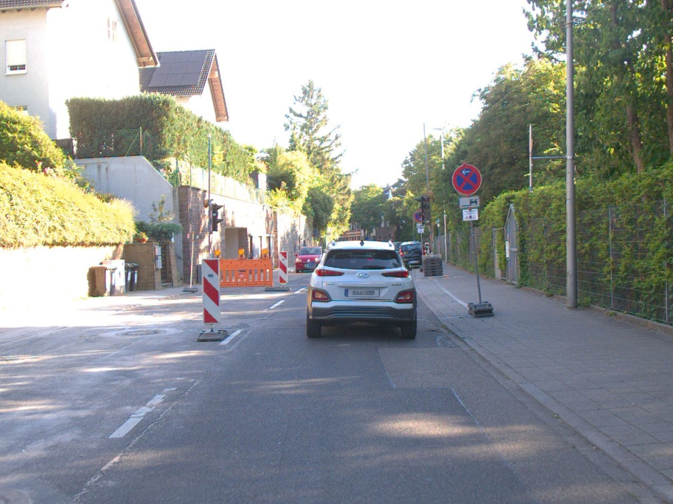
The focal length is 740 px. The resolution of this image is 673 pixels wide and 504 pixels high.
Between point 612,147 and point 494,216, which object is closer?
point 612,147

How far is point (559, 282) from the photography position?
1837 centimetres

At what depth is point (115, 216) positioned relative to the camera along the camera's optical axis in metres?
24.1

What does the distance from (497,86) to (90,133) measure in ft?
58.5

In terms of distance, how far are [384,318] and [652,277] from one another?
459 cm

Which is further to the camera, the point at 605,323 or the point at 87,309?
the point at 87,309

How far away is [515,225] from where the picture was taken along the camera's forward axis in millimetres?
22303

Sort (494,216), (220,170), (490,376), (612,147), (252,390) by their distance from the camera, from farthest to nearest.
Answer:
1. (220,170)
2. (494,216)
3. (612,147)
4. (490,376)
5. (252,390)

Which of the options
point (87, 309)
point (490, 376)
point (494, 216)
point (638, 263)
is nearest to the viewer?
point (490, 376)

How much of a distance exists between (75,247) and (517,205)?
42.8 feet

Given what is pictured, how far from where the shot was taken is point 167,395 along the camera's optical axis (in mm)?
7517

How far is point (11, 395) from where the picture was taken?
7644mm

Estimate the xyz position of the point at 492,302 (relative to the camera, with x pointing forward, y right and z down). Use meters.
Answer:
(17.09, 3.55, 1.09)

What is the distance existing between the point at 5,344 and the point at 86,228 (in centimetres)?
1017

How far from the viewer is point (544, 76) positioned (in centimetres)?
2964

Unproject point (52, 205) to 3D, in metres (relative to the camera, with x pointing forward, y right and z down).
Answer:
(20.02, -7.70, -1.21)

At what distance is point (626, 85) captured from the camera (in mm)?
14219

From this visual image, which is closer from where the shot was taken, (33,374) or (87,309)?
(33,374)

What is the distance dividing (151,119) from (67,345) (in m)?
21.3

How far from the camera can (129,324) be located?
1507cm

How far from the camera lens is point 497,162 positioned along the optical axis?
3133 cm

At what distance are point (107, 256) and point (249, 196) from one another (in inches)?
947

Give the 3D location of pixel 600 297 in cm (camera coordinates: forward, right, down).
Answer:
(1499, 527, 86)
